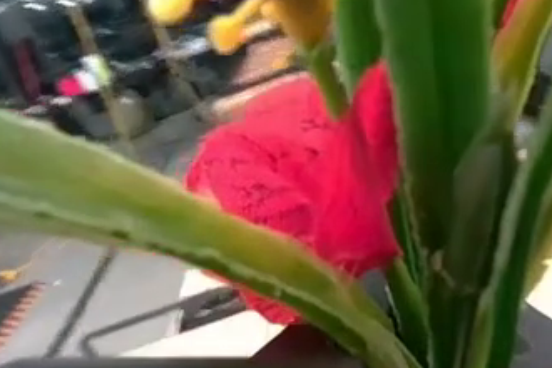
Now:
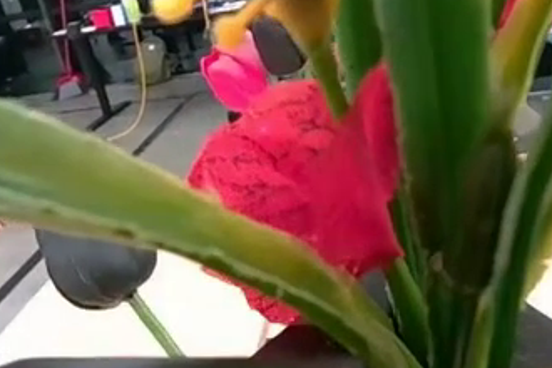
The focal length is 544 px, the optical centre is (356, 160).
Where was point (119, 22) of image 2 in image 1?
[90, 86]
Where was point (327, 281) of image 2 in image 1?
on the gripper
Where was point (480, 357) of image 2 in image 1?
on the gripper
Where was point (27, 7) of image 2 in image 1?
out of view
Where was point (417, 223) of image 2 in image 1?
on the gripper
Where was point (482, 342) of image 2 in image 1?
on the gripper
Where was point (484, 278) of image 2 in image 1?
on the gripper
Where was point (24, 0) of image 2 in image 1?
out of view
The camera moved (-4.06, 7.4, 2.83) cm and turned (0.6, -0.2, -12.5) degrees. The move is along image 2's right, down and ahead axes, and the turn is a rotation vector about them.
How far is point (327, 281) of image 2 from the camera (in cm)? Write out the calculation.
In image 1: it moves with the camera, so can't triangulate
Depth ≈ 6.9 cm
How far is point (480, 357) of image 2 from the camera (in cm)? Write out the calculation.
In image 1: it moves with the camera, so can't triangulate
Depth ≈ 6.3 cm
